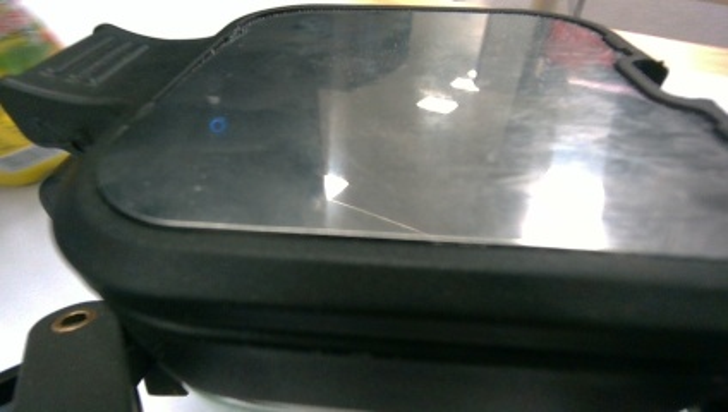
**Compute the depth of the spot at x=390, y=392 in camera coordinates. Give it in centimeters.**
8.0

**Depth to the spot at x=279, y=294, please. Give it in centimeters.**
6.7

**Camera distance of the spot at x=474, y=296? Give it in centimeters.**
6.5

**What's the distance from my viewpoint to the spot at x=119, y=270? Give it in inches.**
2.7

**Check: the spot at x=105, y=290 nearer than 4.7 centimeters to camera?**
Nope.

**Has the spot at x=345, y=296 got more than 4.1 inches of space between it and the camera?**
Nope.

